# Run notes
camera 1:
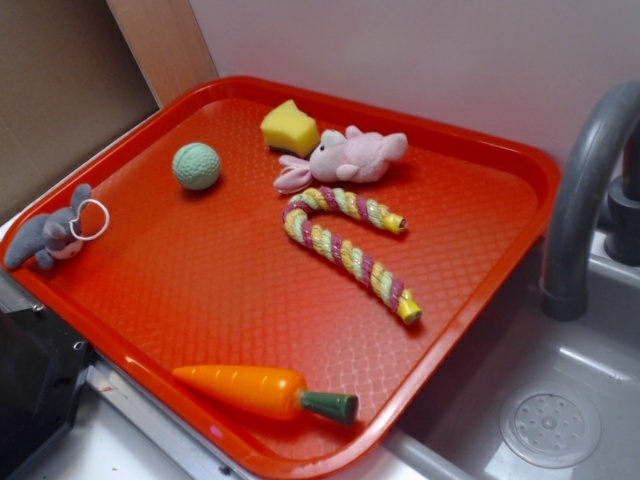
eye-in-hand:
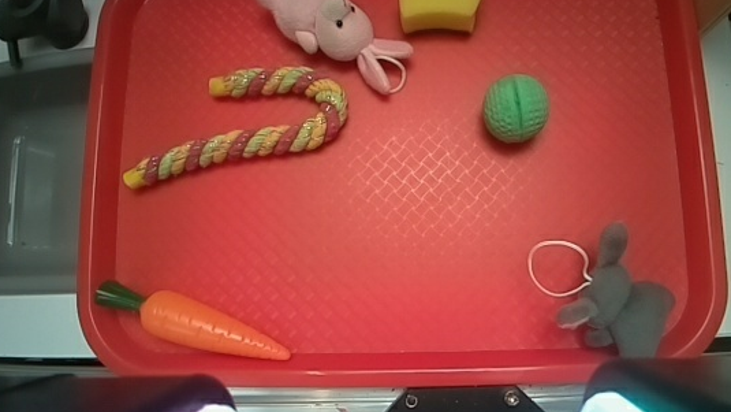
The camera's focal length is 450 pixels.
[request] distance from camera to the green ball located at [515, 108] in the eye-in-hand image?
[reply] I'd estimate 270 mm.
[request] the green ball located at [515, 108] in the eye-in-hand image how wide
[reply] My estimate is 40 mm.
